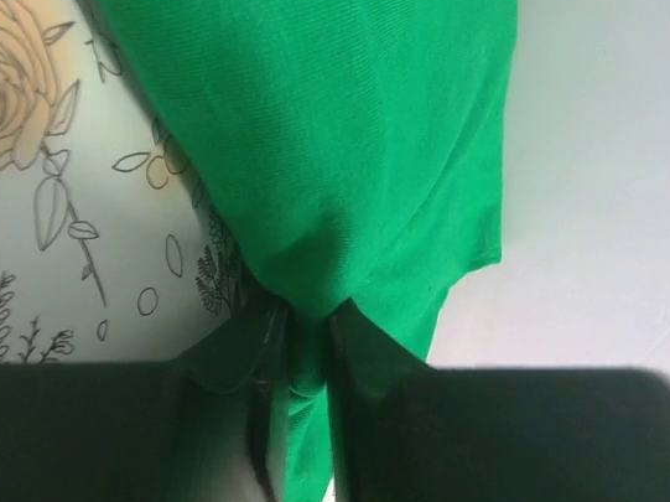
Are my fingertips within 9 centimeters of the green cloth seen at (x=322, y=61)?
yes

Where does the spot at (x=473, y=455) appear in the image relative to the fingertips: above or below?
below

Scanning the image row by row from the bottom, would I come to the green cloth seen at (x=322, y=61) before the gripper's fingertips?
no

